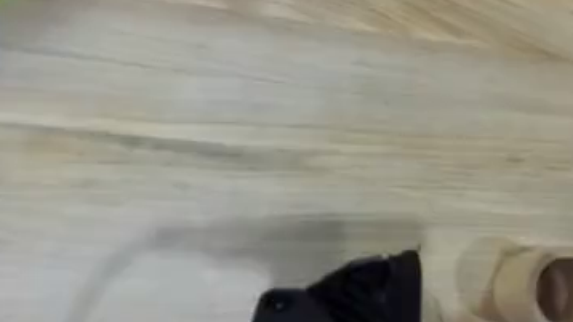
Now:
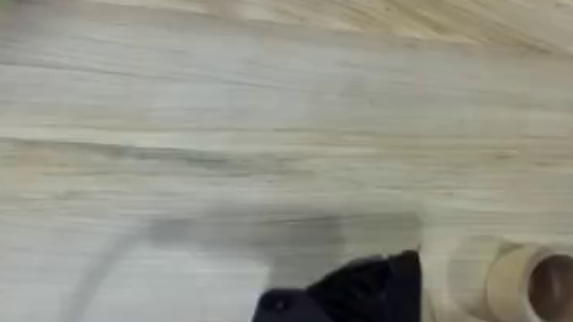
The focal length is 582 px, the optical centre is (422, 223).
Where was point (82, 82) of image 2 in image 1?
[103, 73]
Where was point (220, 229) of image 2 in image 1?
[232, 222]
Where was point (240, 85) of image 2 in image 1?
[258, 81]
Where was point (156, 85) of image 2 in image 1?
[175, 78]
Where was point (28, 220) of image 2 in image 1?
[44, 206]
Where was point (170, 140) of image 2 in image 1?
[187, 132]
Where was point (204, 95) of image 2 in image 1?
[221, 89]
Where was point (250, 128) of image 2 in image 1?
[266, 124]
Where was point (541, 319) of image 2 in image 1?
[549, 321]
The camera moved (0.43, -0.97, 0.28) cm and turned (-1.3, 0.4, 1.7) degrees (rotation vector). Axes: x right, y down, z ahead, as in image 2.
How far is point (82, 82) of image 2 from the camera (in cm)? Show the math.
In image 1: (103, 73)
Lens distortion: small
Without the rotation = (103, 73) rotated by (1.3, -0.4, -1.7) degrees = (91, 68)
Disparity in y = 68 - 82 = -14 px
Pixels from centre = 68 - 223 = -155 px
Depth = (focal length * move down - pixels from centre * move ahead) / disparity = (582 * (-0.97) - (-155) * 0.28) / (-14) = (-564.54 - (-43.4)) / (-14) = -521.14 / (-14) = 37.2 cm
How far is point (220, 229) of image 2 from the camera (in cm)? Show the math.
In image 1: (232, 222)
Lens distortion: small
Without the rotation = (232, 222) rotated by (1.3, -0.4, -1.7) degrees = (227, 214)
Disparity in y = 214 - 229 = -15 px
Pixels from centre = 214 - 223 = -9 px
Depth = (focal length * move down - pixels from centre * move ahead) / disparity = (582 * (-0.97) - (-9) * 0.28) / (-15) = (-564.54 - (-2.52)) / (-15) = -562.02 / (-15) = 37.5 cm
